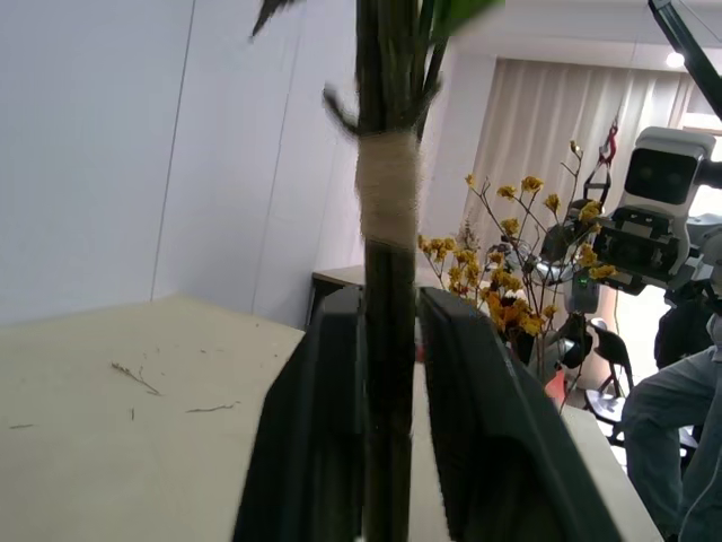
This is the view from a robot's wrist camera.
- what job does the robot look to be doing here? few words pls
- handling cut flowers or plant stems
- Can you tell how much farther the camera is from the surface at (657, 212) than from the wrapped stem at pixel (389, 340)?
- 235mm.
- What depth does the camera see the surface at (151, 141) at?
- 724mm.
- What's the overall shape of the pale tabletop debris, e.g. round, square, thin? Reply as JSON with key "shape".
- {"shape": "thin and twig-like"}
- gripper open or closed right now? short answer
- closed around something
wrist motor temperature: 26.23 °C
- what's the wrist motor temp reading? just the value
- 26.23 °C
- How far back from the lens is the surface at (358, 364)?
- 70mm.
